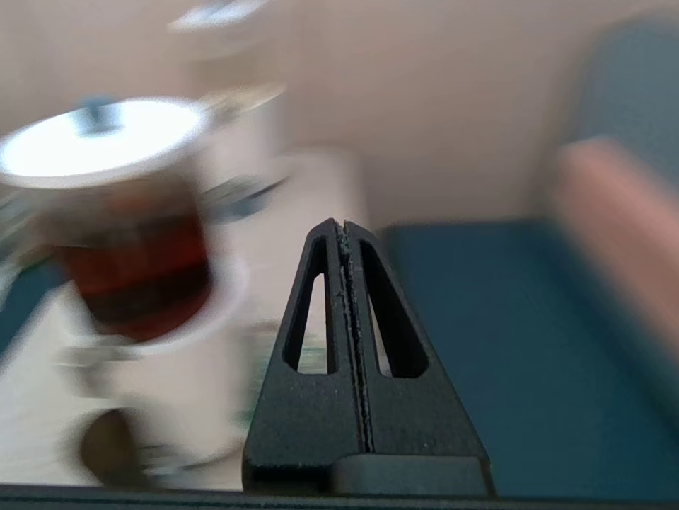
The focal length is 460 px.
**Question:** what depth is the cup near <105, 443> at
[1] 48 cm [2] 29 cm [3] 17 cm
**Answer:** 1

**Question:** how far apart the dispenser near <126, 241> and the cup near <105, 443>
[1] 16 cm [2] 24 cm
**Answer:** 2

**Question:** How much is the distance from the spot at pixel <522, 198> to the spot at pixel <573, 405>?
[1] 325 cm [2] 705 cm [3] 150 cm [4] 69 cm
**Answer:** 4

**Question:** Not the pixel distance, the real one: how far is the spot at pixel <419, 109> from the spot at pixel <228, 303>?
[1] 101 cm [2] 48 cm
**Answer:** 1

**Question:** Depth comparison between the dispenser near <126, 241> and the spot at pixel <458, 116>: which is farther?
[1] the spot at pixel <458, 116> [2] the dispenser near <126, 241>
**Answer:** 1

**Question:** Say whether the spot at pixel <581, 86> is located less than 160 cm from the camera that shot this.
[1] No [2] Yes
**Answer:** 2

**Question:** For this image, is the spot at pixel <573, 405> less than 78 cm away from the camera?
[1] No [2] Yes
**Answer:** 1

